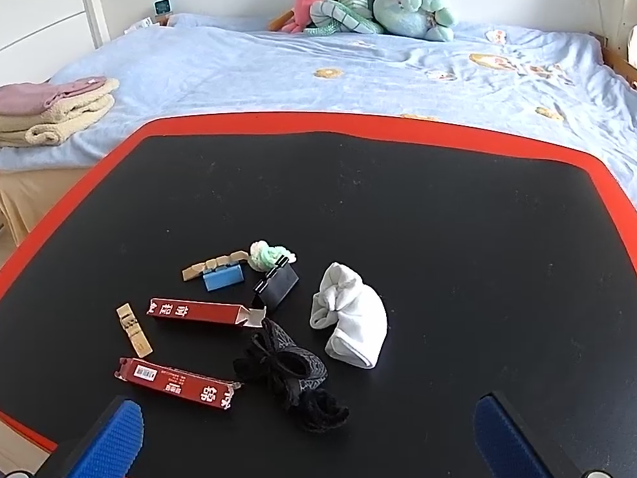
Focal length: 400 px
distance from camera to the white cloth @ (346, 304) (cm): 25.6
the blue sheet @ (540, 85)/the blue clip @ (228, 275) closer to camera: blue clip
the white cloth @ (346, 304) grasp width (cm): 5.5
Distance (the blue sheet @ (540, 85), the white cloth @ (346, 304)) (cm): 98.7
